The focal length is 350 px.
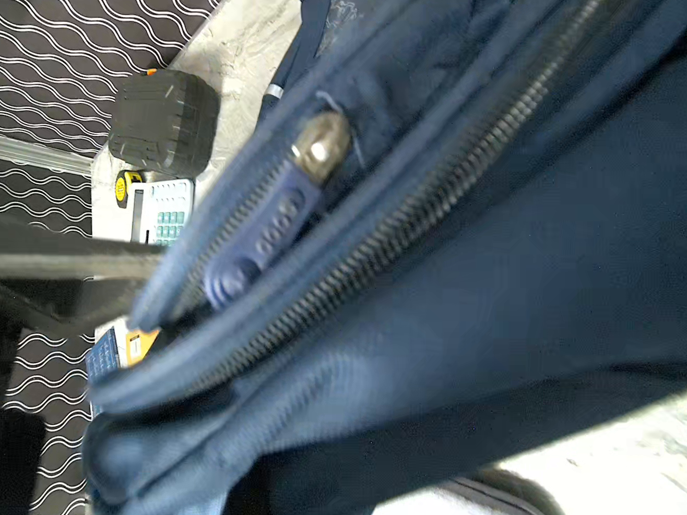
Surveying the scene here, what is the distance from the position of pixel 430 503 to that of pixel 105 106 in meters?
0.846

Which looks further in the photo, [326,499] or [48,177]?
[48,177]

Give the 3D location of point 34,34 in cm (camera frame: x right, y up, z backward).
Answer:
(-52.2, 35.4, -49.6)

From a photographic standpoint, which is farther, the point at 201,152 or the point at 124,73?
the point at 124,73

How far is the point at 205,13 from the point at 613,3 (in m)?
0.649

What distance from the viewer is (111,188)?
0.705 m

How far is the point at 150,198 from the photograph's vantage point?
55.6 cm

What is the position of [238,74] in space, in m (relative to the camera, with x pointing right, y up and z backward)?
(-0.152, 0.248, -0.480)

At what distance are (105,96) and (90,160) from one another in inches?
9.69

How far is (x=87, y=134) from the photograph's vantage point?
73.0cm

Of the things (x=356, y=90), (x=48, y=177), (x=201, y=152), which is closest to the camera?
(x=356, y=90)

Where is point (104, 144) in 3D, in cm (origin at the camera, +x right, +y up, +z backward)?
(-58.4, 25.8, -75.8)

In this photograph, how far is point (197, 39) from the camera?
552 millimetres

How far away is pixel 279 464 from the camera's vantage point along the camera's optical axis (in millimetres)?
78

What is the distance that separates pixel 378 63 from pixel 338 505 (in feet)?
0.284

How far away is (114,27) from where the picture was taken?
528 millimetres

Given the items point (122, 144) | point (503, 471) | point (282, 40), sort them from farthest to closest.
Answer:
point (122, 144) → point (282, 40) → point (503, 471)

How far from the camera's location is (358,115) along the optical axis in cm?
6.9

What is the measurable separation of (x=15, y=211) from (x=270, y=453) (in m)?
0.967

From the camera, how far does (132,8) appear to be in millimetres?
512

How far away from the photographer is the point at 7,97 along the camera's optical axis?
0.582 meters

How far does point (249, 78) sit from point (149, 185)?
251mm

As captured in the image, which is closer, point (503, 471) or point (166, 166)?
point (503, 471)
